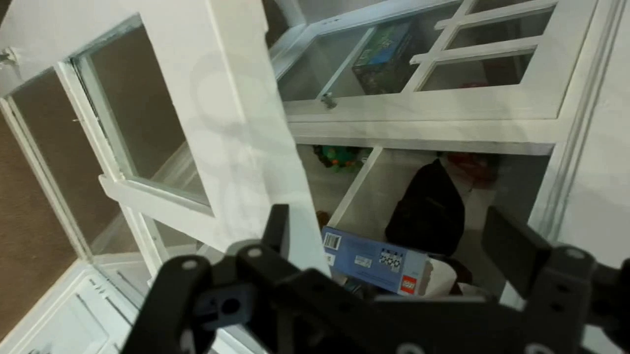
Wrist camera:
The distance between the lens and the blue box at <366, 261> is 516 millimetres.
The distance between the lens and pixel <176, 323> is 84 millimetres.
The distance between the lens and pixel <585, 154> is 416 millimetres.
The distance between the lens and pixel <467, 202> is 730 millimetres.
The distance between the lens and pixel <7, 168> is 817 millimetres.
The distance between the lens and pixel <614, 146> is 403 millimetres.
